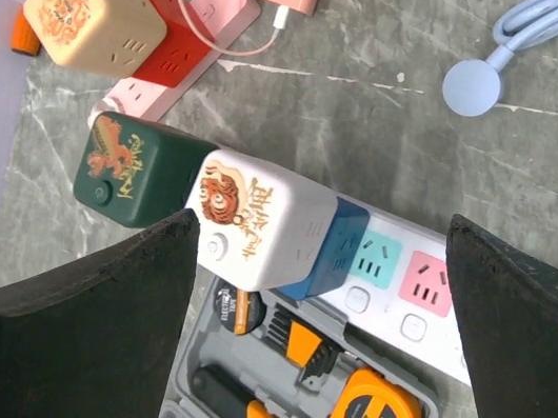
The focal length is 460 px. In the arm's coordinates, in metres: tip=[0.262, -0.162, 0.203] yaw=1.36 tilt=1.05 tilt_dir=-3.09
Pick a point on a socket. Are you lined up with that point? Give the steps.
Socket: pixel (424, 291)
Where the gripper would land if lowered vertically: (444, 220)
Offset right in the image ≈ -0.008 m
Offset up in the image ≈ -0.046 m
Image right, in the arm's axes = (cos(yaw), sin(yaw)) = (cos(1.36), sin(1.36)) = (0.209, 0.978)
Image up, in the arm's axes = (-sin(yaw), cos(yaw)) = (-0.978, 0.209)
Move = offset right · image right + offset up · image up = -0.008 · (0.209, 0.978) + (-0.046) · (-0.978, 0.209) = (0.043, -0.017) m
New position = tip + move = (0.262, -0.162) + (0.043, -0.017) = (0.305, -0.179) m
Distance to move = √(0.043² + (-0.017)²) = 0.046 m
Lined up (within 0.02 m)? 0.046 ≥ 0.02, so no
